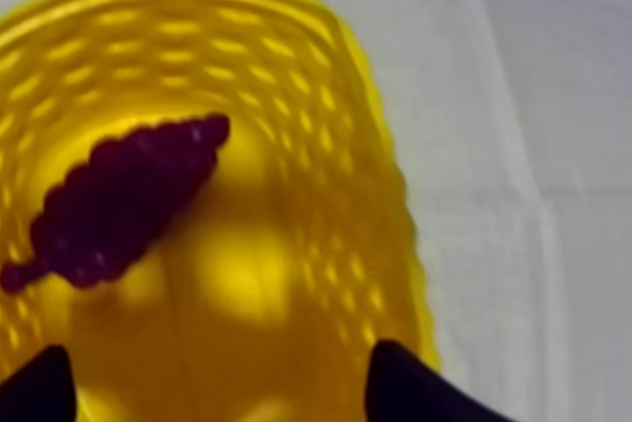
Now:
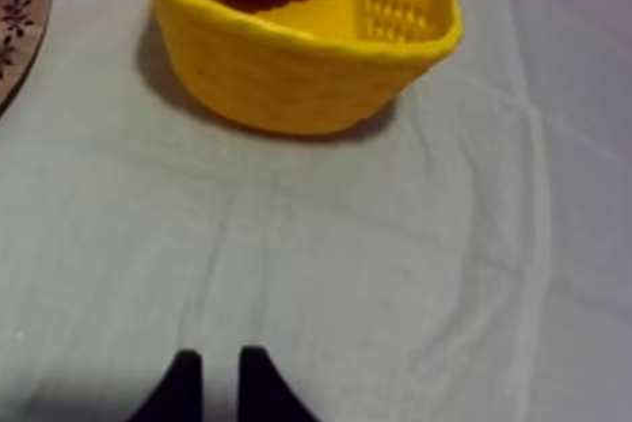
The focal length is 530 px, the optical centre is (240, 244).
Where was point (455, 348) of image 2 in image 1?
out of view
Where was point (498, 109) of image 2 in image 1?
[504, 247]
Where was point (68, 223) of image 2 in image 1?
out of view
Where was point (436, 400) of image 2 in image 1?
out of view
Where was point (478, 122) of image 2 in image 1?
[479, 293]
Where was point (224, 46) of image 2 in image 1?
out of view
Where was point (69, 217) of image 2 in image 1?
out of view
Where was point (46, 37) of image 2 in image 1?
out of view
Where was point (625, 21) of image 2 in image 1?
out of view
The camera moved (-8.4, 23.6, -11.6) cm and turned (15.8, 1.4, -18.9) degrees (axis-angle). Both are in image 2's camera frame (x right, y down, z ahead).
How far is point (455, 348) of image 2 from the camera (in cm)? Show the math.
Same point in image 1: out of view, so can't triangulate
Depth ≈ 30.0 cm
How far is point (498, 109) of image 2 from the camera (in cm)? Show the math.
Same point in image 1: (504, 247)
Lens distortion: too large to triangulate
Depth ≈ 38.3 cm
